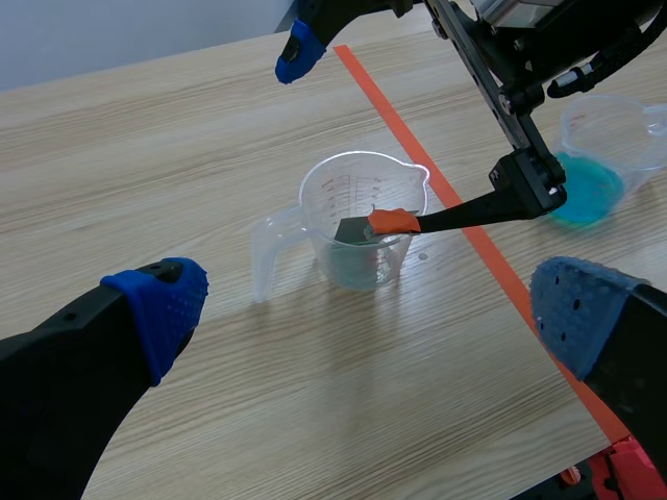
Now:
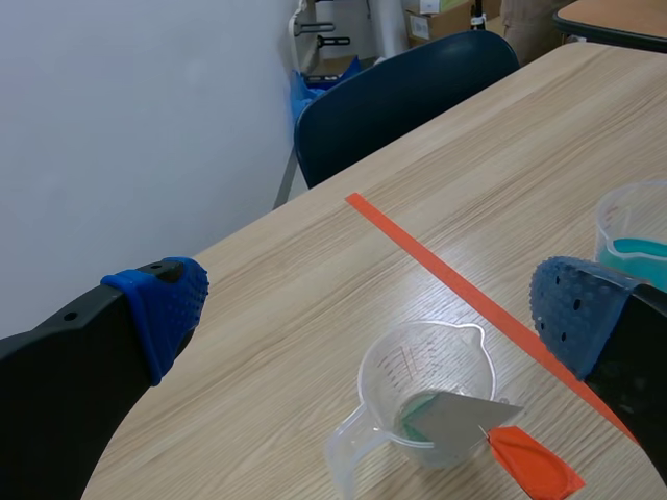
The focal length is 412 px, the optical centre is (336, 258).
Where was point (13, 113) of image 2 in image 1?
out of view
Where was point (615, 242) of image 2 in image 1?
[573, 152]
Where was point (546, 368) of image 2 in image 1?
[469, 239]
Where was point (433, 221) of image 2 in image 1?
[412, 93]
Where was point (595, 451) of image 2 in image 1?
[484, 308]
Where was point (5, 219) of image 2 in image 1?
out of view
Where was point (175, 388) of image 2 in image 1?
[114, 173]
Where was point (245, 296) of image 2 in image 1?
[205, 109]
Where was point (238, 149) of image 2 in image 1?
out of view
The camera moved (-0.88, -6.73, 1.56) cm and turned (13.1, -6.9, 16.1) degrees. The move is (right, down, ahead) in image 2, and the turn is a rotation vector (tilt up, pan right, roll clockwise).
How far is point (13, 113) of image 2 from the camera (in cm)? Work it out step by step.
Same point in image 1: out of view, so can't triangulate
Estimated depth ≈ 69.0 cm
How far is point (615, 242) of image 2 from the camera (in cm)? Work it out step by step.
Same point in image 1: (573, 152)
Lens distortion: small
Without the rotation = (573, 152) rotated by (-13.1, 6.9, -16.1) degrees = (601, 174)
Shift in y = 174 − 242 = -68 px
Pixels from centre = 174 − 258 = -84 px
Depth = (focal length × move down − pixels from centre × move ahead) / shift = (412 × (-6.73) − (-84) × 1.56) / (-68) = (-2772.76 − (-131.04)) / (-68) = -2641.72 / (-68) = 38.8 cm
